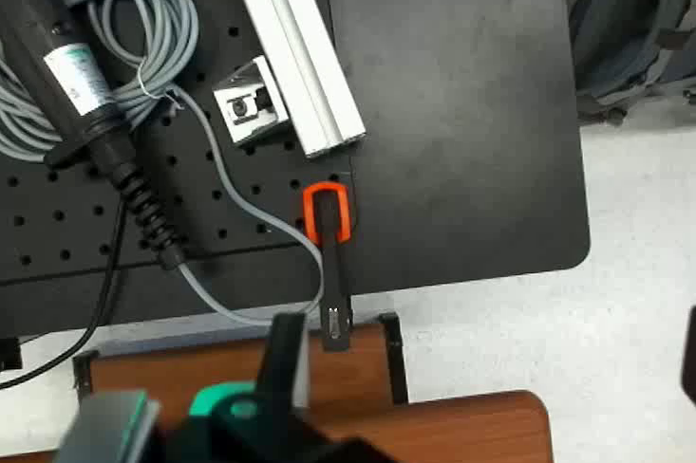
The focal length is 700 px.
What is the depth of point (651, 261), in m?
1.240
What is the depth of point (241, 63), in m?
0.462
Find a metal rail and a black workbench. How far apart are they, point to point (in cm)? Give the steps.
Metal rail: at (293, 36), depth ≈ 43.0 cm
Black workbench: at (456, 85), depth ≈ 46.8 cm
Gap in the image plane ≈ 10.6 cm
Depth gap = 46.8 − 43.0 = 3.8 cm
Straight-line distance = √(gap in the image plane² + depth gap²) = √(10.6² + 3.8²) = 11.3 cm
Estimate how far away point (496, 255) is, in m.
0.477
